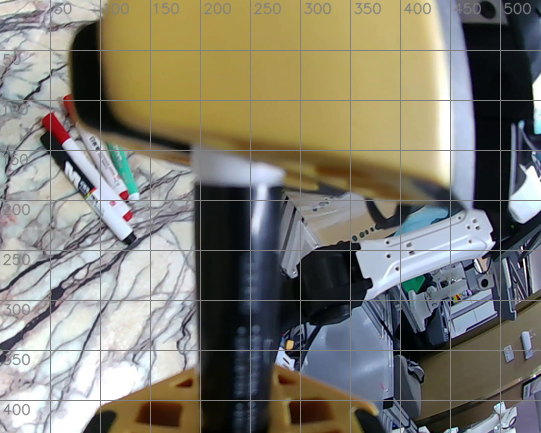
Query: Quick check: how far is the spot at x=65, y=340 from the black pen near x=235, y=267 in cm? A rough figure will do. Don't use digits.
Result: twenty-four centimetres
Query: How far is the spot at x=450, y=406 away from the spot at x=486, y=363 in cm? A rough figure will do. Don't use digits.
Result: fifty-four centimetres
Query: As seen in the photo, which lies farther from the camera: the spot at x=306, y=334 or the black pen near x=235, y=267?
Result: the spot at x=306, y=334
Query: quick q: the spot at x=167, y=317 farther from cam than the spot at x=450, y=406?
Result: no
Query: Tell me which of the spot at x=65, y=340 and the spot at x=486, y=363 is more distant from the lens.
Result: the spot at x=486, y=363
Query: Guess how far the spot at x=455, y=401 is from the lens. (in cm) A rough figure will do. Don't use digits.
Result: two hundred twenty-seven centimetres
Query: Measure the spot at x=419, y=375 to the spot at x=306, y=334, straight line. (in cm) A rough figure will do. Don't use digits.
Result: two hundred eighty-one centimetres
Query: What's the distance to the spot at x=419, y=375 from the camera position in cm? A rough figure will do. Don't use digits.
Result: two hundred fifty-six centimetres
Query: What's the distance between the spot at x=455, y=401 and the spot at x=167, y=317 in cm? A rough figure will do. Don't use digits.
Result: three hundred eighteen centimetres
